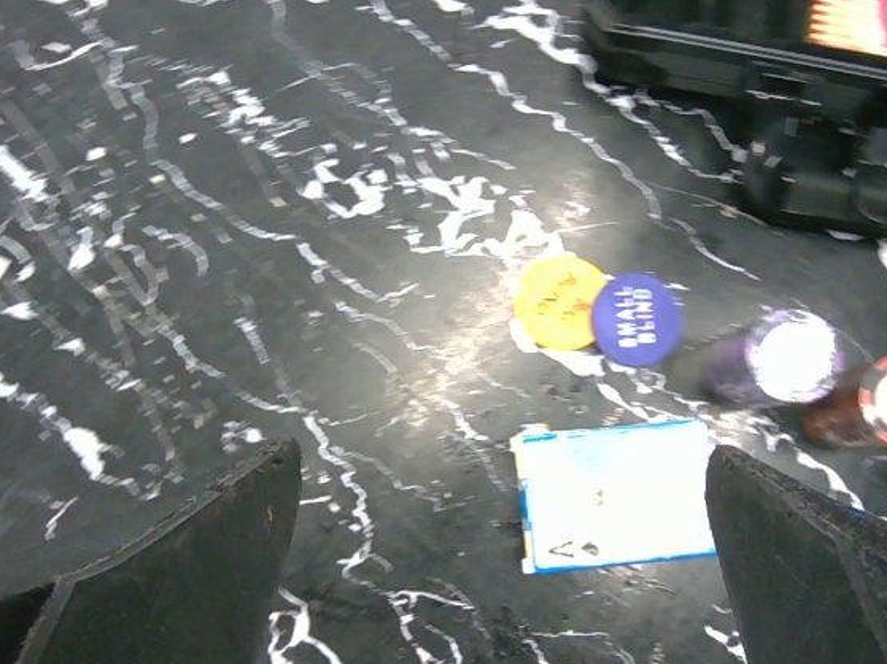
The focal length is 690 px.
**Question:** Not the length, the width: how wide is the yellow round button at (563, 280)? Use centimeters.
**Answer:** about 3.7 centimeters

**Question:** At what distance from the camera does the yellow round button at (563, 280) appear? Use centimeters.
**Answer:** about 35.4 centimeters

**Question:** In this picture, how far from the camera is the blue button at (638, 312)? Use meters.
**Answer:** about 0.350 meters

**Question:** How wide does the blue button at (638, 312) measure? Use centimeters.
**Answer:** about 4.6 centimeters

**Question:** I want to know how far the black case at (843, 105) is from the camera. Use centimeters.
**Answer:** about 33.8 centimeters

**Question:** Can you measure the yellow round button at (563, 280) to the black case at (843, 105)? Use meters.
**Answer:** about 0.163 meters

